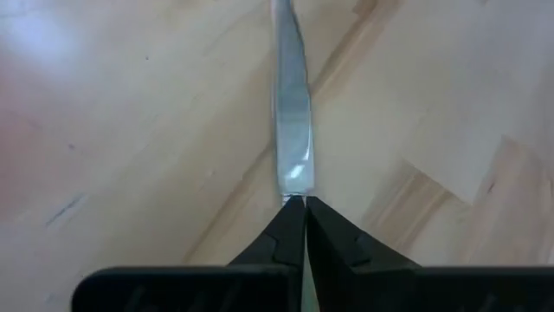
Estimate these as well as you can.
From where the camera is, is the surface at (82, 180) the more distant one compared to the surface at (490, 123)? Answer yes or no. no
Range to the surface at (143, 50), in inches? approx. 5.7 inches
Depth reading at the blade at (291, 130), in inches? approx. 5.5 inches
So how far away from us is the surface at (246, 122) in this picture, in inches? approx. 5.5 inches
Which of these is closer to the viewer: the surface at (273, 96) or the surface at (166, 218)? the surface at (166, 218)
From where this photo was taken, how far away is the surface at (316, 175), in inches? approx. 5.4 inches
